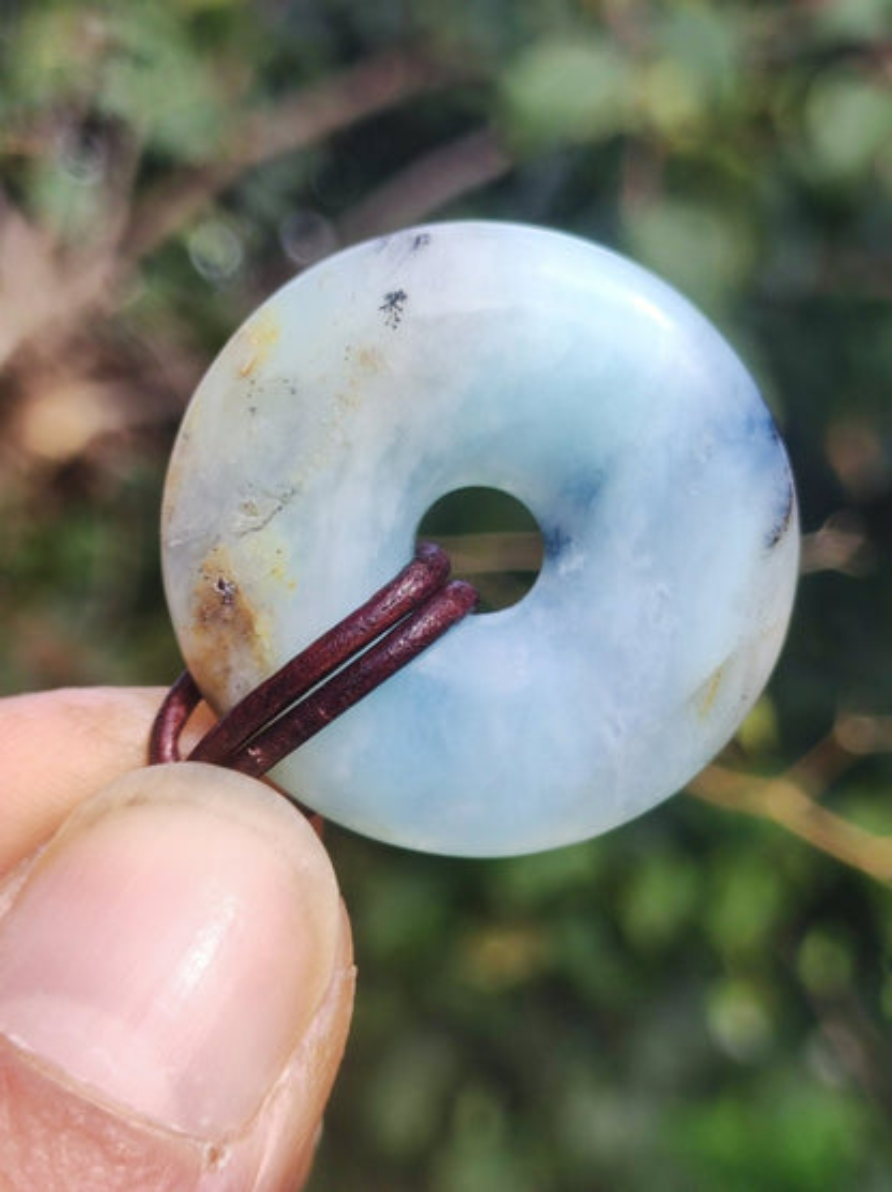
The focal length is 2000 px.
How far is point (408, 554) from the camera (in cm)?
9.6
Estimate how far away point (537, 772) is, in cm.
9.6
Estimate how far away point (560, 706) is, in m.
0.10
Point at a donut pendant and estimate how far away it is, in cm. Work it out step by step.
Position in the image: (532, 434)
Endpoints: (266, 305), (708, 755)
Size in pixels = √((708 − 266)² + (755 − 305)²) = 631 px
True size ≈ 3.0 cm
Depth = focal length × true size / size in pixels = 2000 × 3.0 / 631 = 9.5 cm
